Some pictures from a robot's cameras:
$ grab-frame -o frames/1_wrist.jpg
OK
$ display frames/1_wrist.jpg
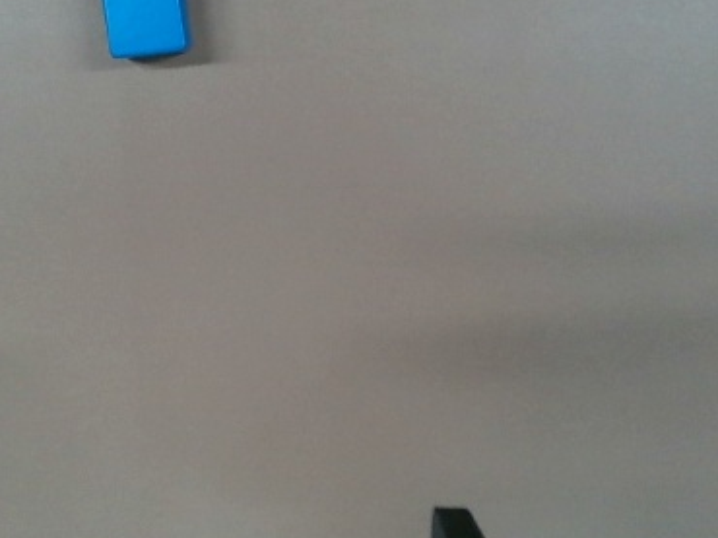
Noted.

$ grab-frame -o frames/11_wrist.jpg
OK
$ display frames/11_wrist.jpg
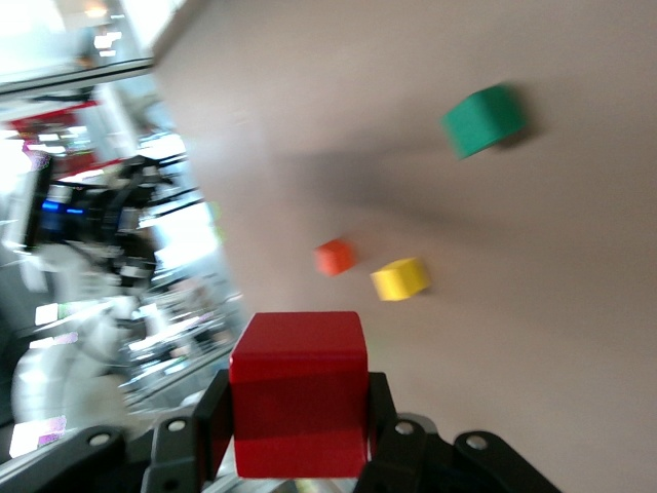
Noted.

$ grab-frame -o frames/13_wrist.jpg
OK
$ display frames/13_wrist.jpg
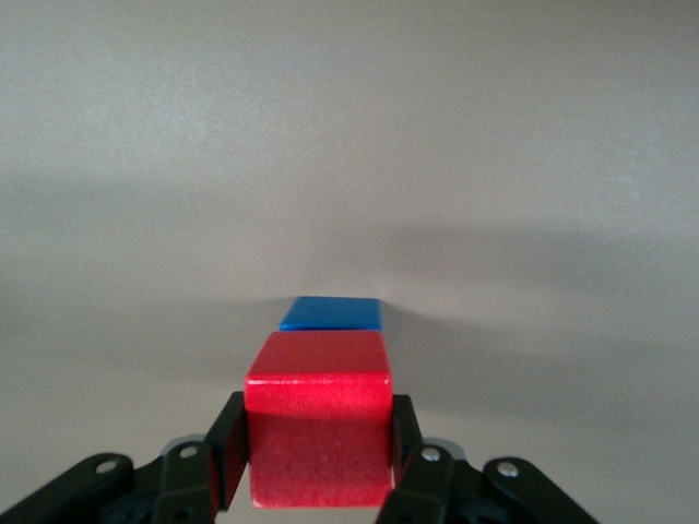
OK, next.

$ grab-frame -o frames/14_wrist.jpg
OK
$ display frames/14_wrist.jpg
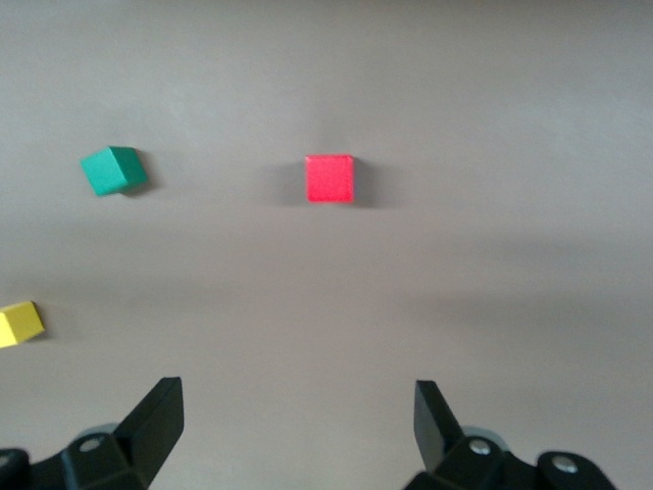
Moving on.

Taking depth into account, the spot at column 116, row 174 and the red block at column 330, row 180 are 268 millimeters apart.
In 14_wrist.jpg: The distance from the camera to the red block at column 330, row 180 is 452 millimeters.
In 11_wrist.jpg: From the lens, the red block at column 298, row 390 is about 139 millimeters away.
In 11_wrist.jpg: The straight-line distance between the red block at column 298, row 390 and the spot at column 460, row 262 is 443 millimeters.
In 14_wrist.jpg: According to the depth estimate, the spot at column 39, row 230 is 572 millimeters from the camera.
